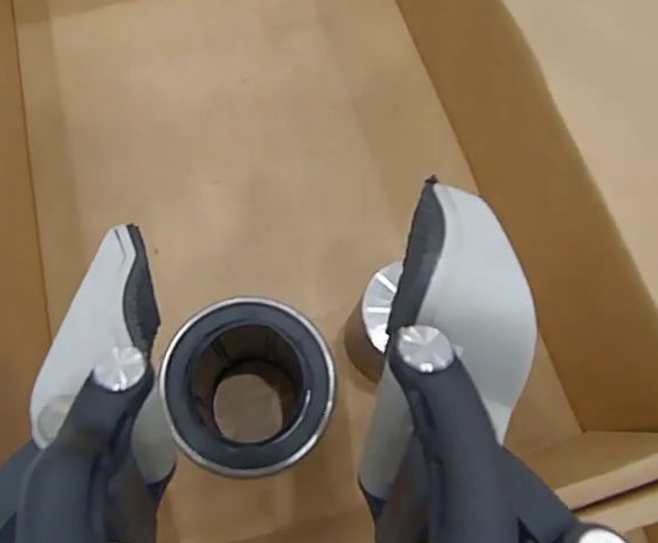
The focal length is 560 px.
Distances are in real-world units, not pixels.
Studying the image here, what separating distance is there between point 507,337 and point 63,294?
195 mm

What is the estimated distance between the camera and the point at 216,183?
25.0 centimetres

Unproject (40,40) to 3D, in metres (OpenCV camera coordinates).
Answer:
(-0.151, -0.119, 0.265)

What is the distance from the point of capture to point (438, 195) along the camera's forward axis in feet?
0.374

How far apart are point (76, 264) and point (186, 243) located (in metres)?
0.048

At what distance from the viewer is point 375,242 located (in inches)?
9.74

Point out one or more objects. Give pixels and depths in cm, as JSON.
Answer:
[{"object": "dark cylindrical bushing", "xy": [246, 399], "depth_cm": 22.1}]

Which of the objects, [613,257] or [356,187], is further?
[356,187]

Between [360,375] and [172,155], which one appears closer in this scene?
[360,375]

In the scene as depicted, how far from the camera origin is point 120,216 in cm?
24.2

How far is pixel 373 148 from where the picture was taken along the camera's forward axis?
0.856 feet

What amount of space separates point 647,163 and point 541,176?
0.039 meters

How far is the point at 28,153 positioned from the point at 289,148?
0.123m

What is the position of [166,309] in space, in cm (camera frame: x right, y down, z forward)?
(-7.1, 1.6, 23.2)

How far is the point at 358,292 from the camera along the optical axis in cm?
24.0

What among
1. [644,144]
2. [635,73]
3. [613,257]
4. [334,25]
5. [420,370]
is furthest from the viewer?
[334,25]

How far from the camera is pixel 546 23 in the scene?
0.217m

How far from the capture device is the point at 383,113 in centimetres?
26.7
